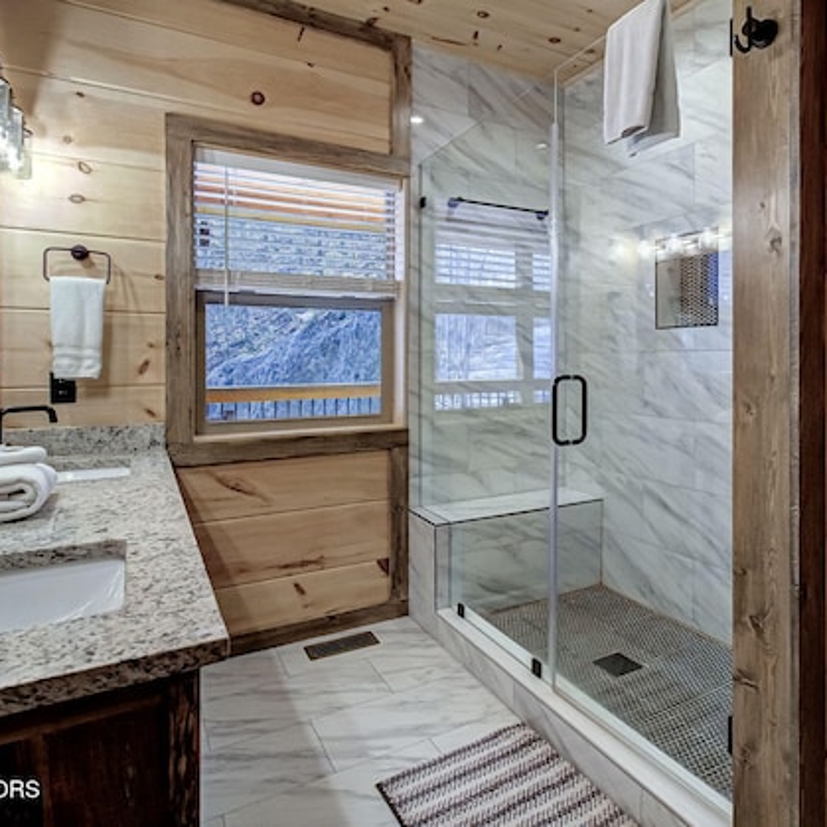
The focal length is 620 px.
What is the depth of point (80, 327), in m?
2.176
